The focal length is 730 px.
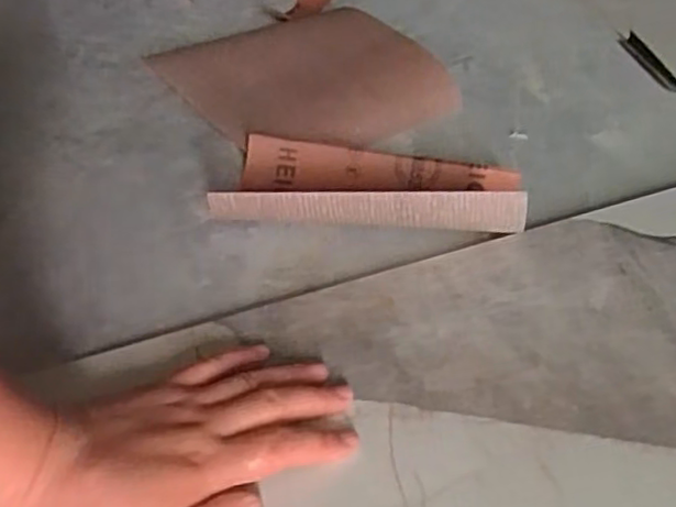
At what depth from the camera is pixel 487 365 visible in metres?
0.467

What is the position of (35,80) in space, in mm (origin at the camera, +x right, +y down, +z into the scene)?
(-295, -173, 772)

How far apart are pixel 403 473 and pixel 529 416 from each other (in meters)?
0.086

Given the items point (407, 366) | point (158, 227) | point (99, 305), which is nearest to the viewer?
point (407, 366)

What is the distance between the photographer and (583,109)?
2.400 ft

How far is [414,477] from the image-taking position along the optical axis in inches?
16.02

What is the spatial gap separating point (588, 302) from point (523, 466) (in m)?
0.149

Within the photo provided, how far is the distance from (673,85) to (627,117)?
100 mm

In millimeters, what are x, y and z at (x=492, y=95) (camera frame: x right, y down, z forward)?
(164, -168, 758)

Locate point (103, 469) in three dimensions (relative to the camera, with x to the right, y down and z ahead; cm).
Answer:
(-10.8, 10.1, 37.3)

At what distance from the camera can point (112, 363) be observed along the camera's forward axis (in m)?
0.479

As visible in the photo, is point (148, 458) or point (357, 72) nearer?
point (148, 458)

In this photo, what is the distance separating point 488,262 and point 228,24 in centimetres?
50.5

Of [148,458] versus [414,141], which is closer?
[148,458]

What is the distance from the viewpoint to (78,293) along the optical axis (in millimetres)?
542

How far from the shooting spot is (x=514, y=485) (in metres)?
0.401

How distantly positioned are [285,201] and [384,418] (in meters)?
0.186

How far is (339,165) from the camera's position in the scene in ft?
2.061

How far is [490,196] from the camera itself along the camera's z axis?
52.6 centimetres

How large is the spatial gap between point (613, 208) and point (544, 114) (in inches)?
6.70

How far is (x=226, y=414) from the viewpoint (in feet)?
1.334

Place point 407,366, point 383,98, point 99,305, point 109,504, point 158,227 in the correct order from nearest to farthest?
point 109,504
point 407,366
point 99,305
point 158,227
point 383,98

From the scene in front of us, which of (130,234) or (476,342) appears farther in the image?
(130,234)
